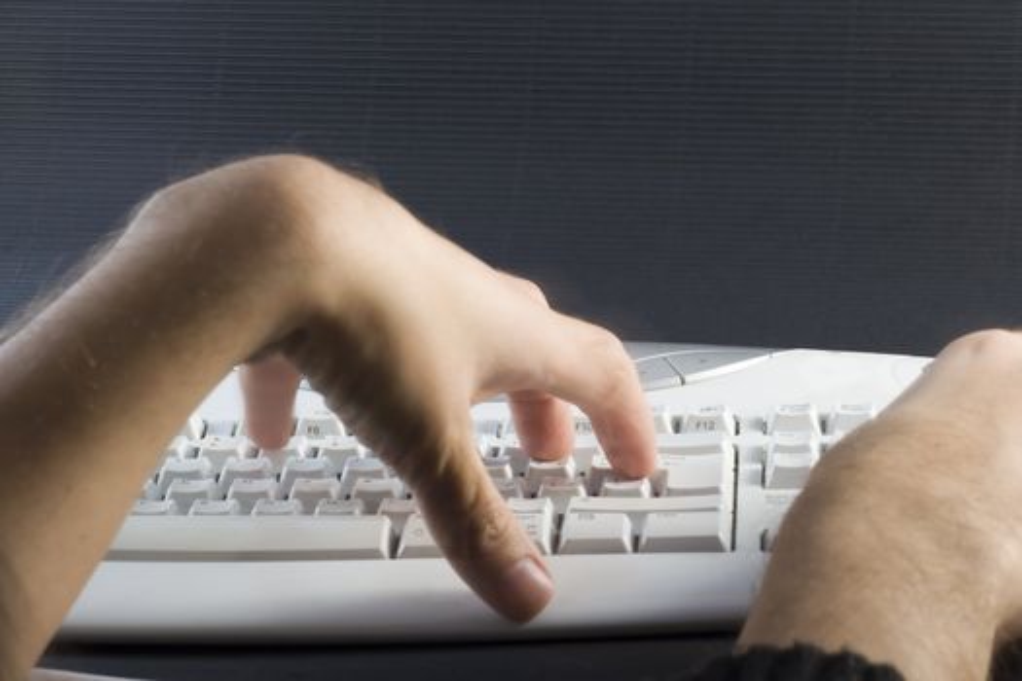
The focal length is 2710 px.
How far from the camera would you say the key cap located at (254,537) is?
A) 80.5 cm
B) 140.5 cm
A)
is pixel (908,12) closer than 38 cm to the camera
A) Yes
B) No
B)
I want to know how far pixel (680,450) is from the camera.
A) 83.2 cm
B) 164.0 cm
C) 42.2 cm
A)
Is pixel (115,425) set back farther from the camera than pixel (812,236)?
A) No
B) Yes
A)
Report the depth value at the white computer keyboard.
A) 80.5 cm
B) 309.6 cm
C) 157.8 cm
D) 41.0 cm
A)
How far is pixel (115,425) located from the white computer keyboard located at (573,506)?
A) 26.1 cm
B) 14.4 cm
B)
